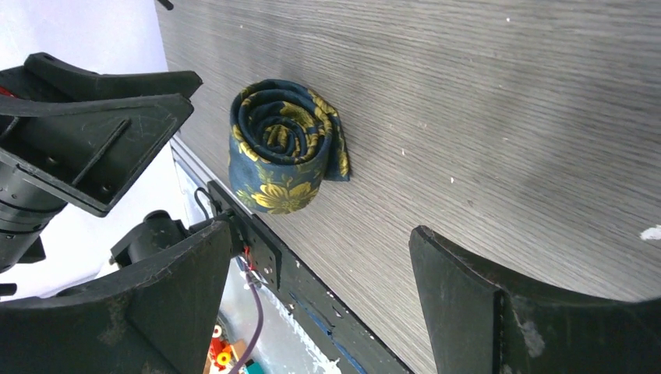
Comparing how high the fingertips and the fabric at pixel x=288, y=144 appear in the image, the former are lower.
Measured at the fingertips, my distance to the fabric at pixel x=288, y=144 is 0.101 metres.
